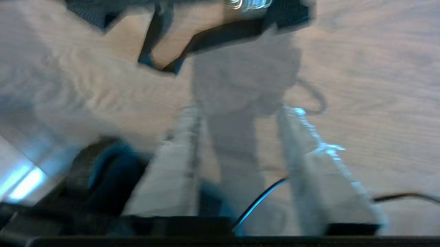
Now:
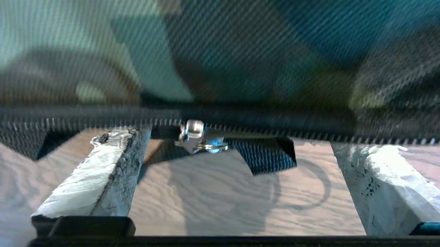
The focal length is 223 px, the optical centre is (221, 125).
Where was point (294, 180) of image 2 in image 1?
[311, 71]
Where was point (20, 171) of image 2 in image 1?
[75, 76]
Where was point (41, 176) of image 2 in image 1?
[93, 80]
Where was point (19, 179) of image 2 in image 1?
[76, 83]
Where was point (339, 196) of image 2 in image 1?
[349, 85]
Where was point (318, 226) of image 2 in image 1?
[328, 113]
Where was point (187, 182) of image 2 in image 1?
[216, 78]
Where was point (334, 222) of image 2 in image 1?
[343, 109]
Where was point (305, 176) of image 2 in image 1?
[321, 67]
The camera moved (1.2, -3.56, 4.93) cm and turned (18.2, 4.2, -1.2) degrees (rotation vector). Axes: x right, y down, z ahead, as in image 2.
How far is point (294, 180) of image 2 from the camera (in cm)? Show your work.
In image 1: (311, 71)
Lens distortion: small
With the camera's turn undone = (311, 71) rotated by (-18.2, -4.2, 1.2) degrees = (291, 145)
Shift in y = 145 - 180 = -35 px
Pixels from centre = 145 - 125 = 20 px
Depth = (focal length * move down - pixels from centre * move ahead) / shift = (223 * (-3.56) - 20 * 4.93) / (-35) = (-793.88 - 98.6) / (-35) = -892.48 / (-35) = 25.5 cm
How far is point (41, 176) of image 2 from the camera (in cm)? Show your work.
In image 1: (93, 80)
Lens distortion: small
With the camera's turn undone = (93, 80) rotated by (-18.2, -4.2, 1.2) degrees = (73, 148)
Shift in x = 73 - 41 = 32 px
Pixels from centre = 73 - 221 = -148 px
Depth = (focal length * move right - pixels from centre * move ahead) / shift = (223 * 1.2 - (-148) * 4.93) / 32 = (267.6 - (-729.64)) / 32 = 997.24 / 32 = 31.2 cm
